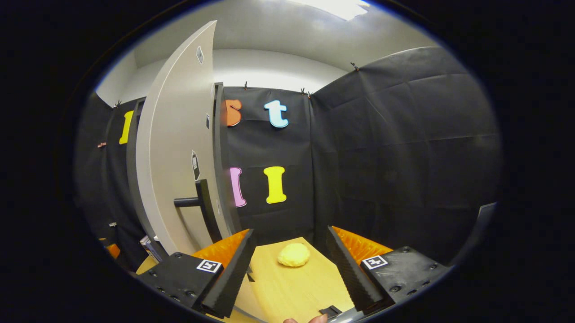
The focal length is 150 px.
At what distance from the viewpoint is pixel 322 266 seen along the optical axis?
452 mm

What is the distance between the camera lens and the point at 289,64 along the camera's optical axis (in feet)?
3.667

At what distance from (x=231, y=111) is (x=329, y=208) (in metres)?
0.943

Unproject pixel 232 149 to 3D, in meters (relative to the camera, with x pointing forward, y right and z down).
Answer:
(0.799, -0.332, -0.101)

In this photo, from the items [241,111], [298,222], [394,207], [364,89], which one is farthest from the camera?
[298,222]

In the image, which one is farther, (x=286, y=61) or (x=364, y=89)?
(x=286, y=61)

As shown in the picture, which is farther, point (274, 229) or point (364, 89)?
point (274, 229)

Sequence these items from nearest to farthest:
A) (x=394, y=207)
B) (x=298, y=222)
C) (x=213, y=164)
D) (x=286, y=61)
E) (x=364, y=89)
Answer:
(x=213, y=164)
(x=394, y=207)
(x=364, y=89)
(x=298, y=222)
(x=286, y=61)

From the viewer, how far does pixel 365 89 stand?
53.6cm

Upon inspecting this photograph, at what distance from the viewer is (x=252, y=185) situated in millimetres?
840

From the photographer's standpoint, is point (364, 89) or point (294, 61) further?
point (294, 61)

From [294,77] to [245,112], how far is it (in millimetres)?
687

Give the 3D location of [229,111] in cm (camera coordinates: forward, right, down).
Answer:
(78.7, -36.4, -38.1)

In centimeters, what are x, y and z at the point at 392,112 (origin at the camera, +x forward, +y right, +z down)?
(44.1, 43.6, -24.5)

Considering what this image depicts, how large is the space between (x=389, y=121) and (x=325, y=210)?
28.64 inches

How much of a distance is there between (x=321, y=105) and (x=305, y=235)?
1079mm

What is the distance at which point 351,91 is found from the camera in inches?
24.58

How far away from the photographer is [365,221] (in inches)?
23.83

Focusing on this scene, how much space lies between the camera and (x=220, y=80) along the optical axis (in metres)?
0.840

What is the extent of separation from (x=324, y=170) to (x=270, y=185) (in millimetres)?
365

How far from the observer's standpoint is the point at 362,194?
63.7cm

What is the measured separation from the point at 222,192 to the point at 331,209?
28.59 inches

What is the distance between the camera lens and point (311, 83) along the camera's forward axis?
3.805 ft
